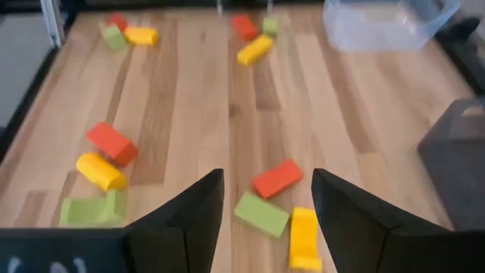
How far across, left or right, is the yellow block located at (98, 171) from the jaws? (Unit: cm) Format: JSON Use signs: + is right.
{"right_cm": -19.7}
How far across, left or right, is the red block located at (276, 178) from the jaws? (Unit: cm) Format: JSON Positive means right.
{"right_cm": 2.8}
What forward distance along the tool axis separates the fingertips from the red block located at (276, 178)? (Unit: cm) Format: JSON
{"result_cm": 17.9}
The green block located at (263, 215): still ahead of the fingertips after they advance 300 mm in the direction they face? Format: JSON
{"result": false}
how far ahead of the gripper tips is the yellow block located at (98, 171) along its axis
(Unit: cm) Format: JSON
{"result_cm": 17.6}
